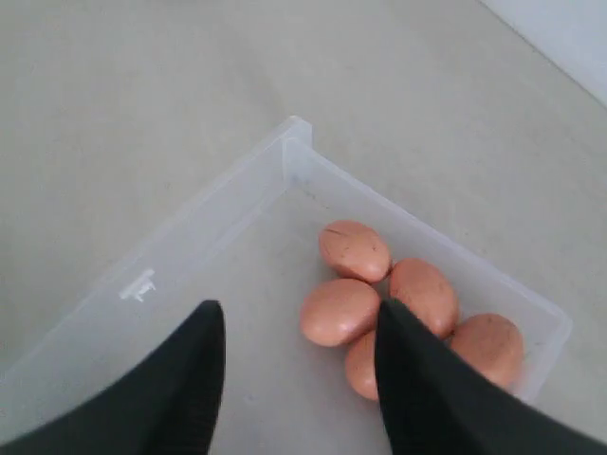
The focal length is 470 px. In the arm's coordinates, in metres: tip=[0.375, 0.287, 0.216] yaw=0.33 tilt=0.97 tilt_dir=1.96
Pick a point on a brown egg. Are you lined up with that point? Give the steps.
Brown egg: pixel (353, 248)
Where the gripper would land if lowered straight down: below the picture
Gap right in the picture ≈ 0.027 m
Gap up in the picture ≈ 0.128 m
Picture right, in the arm's axes = (cos(yaw), sin(yaw)) = (cos(0.33), sin(0.33)) = (0.946, 0.324)
Picture up, in the arm's axes = (-sin(yaw), cos(yaw)) = (-0.324, 0.946)
Move = gap right × picture right + gap up × picture up = 0.027 × (0.946, 0.324) + 0.128 × (-0.324, 0.946) = (-0.016, 0.130) m
Goal = tip + move = (0.375, 0.287) + (-0.016, 0.130) = (0.359, 0.417) m
Distance to move = √((-0.016)² + 0.130²) = 0.131 m
Lined up (within 0.02 m)? 0.131 ≥ 0.02, so no
